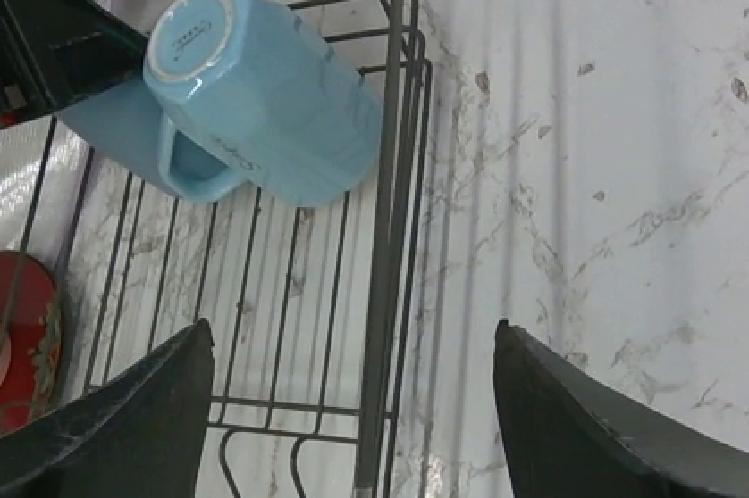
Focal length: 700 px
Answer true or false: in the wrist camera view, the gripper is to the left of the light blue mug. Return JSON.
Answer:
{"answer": "false"}
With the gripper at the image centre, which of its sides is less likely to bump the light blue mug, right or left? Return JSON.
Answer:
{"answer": "right"}
